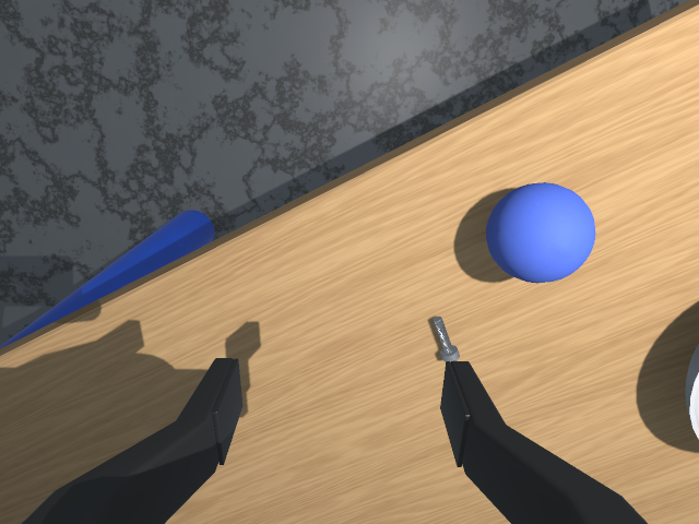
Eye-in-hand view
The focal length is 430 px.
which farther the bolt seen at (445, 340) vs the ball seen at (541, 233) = The bolt
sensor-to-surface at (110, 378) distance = 11.3 inches
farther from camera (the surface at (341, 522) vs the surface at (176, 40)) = The surface at (176, 40)
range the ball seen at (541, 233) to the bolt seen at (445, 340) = 3.9 inches
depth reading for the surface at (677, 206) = 10.0 inches
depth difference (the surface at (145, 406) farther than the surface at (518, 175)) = 2.1 inches
